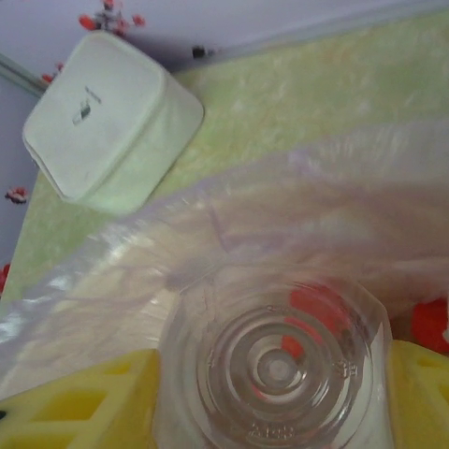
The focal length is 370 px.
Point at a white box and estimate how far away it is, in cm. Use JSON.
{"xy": [113, 122], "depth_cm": 49.5}
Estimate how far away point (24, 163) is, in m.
0.763
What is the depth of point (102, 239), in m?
0.110
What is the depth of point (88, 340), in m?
0.137
